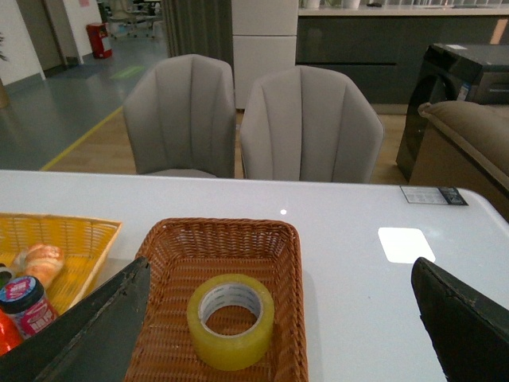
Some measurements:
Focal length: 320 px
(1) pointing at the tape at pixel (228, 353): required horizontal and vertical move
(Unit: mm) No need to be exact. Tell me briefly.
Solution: Roughly 39mm to the left and 278mm down.
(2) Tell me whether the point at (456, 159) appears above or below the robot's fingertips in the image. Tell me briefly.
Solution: The point at (456, 159) appears above the robot's fingertips in the image.
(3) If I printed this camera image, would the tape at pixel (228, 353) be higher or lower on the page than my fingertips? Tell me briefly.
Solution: In the camera image, the tape at pixel (228, 353) appears lower than the fingertips.
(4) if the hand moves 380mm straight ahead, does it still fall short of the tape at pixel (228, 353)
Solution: no
